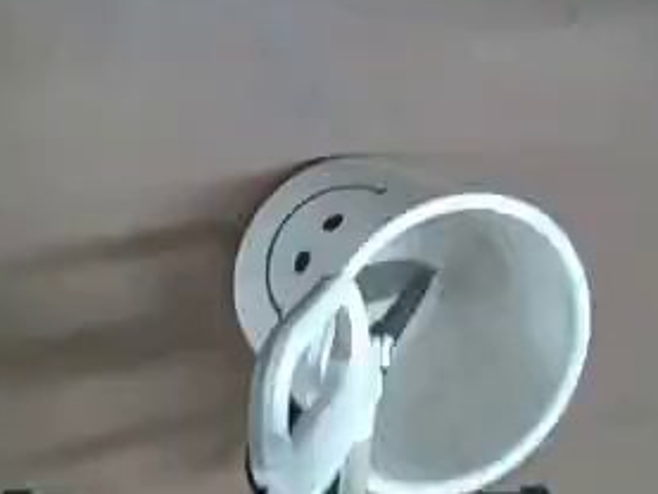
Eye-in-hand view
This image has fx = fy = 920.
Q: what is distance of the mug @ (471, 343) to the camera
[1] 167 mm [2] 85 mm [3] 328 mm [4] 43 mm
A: [3] 328 mm
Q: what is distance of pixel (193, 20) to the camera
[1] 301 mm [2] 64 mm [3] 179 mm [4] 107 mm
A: [1] 301 mm
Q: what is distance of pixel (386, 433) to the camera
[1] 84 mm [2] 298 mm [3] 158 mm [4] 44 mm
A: [2] 298 mm
